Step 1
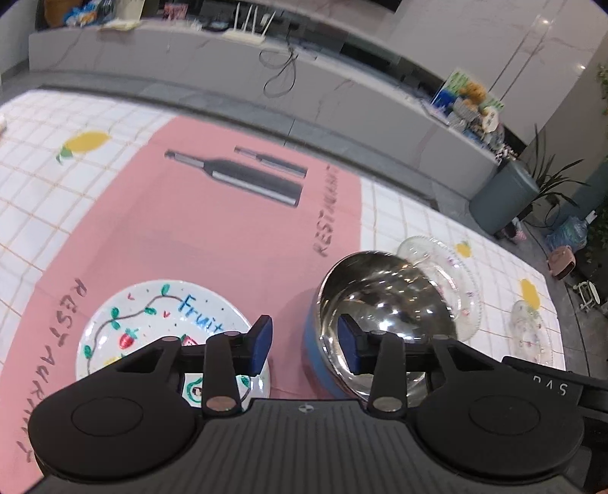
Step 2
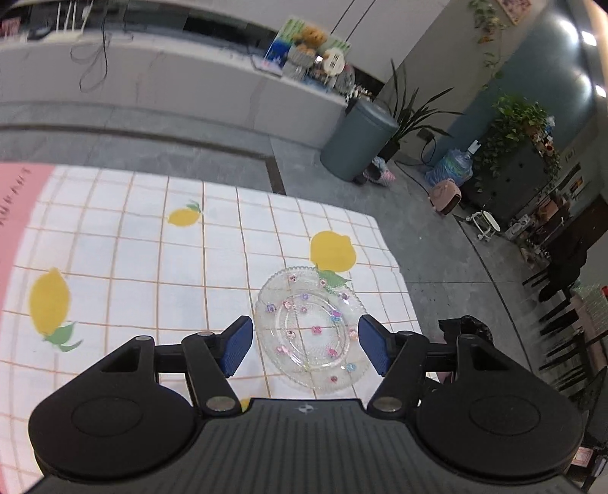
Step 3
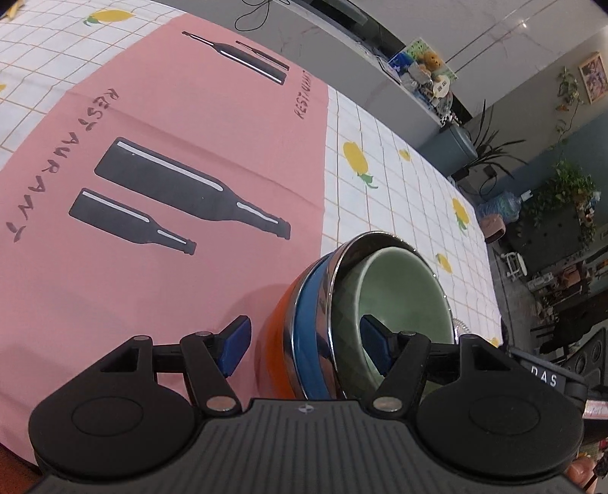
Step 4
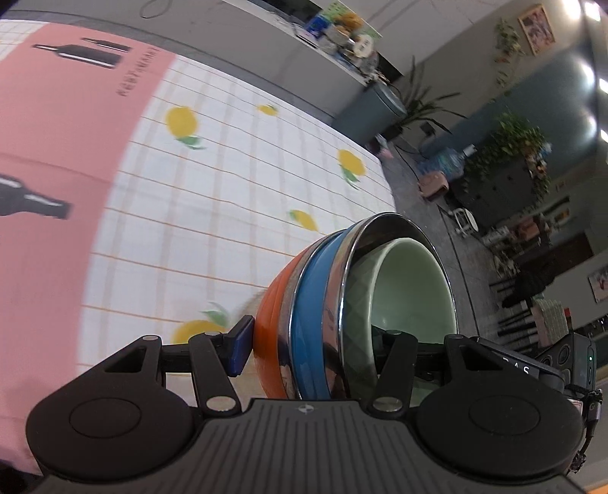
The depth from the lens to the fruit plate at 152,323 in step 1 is 18.7 cm.
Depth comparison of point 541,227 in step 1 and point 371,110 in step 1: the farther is point 541,227 in step 1.
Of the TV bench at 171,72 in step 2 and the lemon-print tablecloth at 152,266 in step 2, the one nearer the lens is the lemon-print tablecloth.
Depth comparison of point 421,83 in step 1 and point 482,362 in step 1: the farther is point 421,83 in step 1.
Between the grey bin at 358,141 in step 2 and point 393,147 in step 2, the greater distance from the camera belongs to point 393,147 in step 2.
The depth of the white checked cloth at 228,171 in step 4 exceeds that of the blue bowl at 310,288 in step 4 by 21.2 cm.
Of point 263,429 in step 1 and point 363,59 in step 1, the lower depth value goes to point 263,429 in step 1.
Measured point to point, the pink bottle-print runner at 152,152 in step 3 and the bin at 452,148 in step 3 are 155.8 cm apart.
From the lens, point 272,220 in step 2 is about 37.7 cm away.
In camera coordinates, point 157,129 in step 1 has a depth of 31.9 cm.
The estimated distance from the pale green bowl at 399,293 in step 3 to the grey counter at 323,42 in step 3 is 138.1 cm.
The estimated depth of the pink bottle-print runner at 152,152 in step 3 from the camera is 19.7 cm.
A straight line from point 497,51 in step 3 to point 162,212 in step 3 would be 197.5 cm long.
